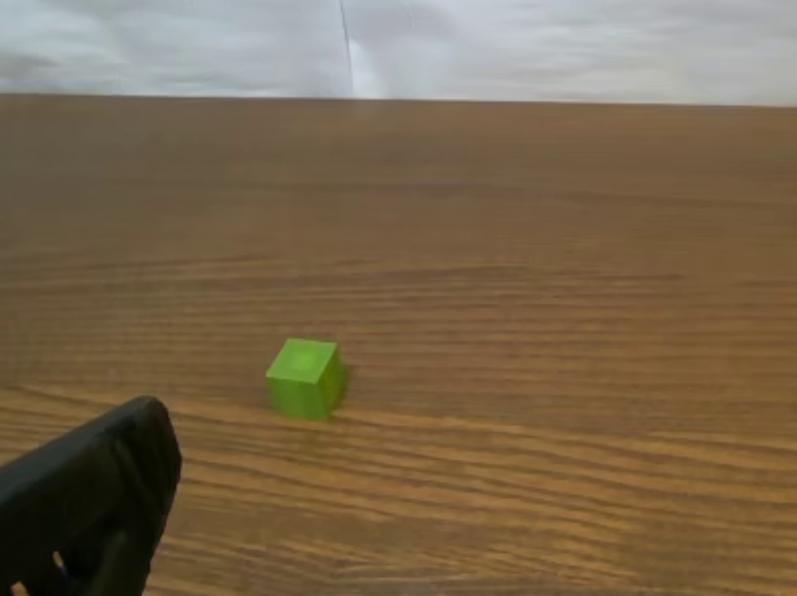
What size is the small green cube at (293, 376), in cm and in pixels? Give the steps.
Physical size: about 3.6 cm
Edge pixels: (266, 373), (343, 384)
Size in the image = sqrt((343 - 266)^2 + (384 - 373)^2) = 78 px
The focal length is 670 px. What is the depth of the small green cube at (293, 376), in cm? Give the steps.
Depth = focal length * physical size / size in the image = 670 * 3.6 / 78 = 30.9 cm
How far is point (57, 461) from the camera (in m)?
0.077
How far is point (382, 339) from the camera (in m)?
0.368
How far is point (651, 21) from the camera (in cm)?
58.2
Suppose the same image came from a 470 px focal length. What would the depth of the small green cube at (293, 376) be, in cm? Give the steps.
Depth = focal length * physical size / size in the image = 470 * 3.6 / 78 = 21.7 cm
